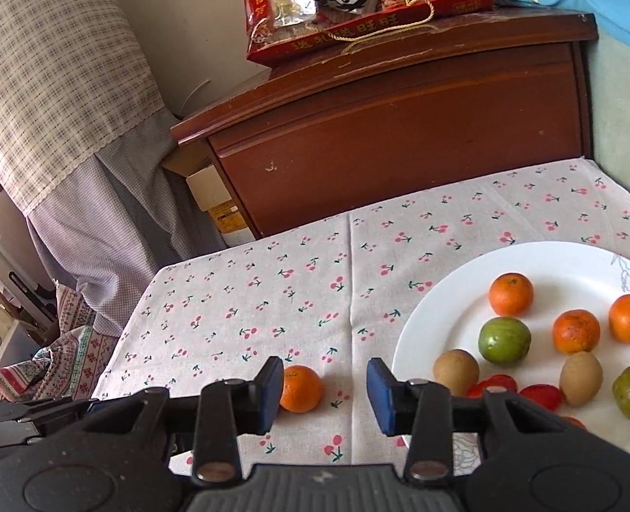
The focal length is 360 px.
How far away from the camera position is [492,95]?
1.034 ft

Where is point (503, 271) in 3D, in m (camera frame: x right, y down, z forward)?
(0.138, 0.010, 0.240)

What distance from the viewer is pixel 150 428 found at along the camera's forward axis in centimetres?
6.6

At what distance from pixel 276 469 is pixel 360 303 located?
9.04 inches

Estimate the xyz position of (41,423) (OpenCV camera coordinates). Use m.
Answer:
(-0.164, 0.095, 0.151)

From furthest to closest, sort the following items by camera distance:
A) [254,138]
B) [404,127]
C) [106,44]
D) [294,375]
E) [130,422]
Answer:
[106,44], [254,138], [404,127], [294,375], [130,422]

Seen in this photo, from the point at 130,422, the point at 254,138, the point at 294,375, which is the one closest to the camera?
the point at 130,422

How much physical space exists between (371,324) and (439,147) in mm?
216

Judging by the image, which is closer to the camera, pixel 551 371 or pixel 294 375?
pixel 551 371

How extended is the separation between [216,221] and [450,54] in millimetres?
491

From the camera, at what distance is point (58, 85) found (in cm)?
43.8

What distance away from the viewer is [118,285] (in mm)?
553

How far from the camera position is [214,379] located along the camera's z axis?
0.285 m

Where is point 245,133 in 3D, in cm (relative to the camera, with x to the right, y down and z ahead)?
(-7.9, -14.1, 39.4)

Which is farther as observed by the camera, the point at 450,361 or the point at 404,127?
the point at 404,127

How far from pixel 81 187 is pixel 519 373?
65.0 centimetres

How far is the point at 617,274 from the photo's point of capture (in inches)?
7.38

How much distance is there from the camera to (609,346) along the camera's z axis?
0.530 ft

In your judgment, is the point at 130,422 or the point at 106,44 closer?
the point at 130,422

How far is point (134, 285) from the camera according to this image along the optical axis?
1.859 feet

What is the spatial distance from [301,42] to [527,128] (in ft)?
1.194

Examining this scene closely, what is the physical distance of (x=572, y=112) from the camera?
302mm

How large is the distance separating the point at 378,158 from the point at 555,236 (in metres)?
0.205
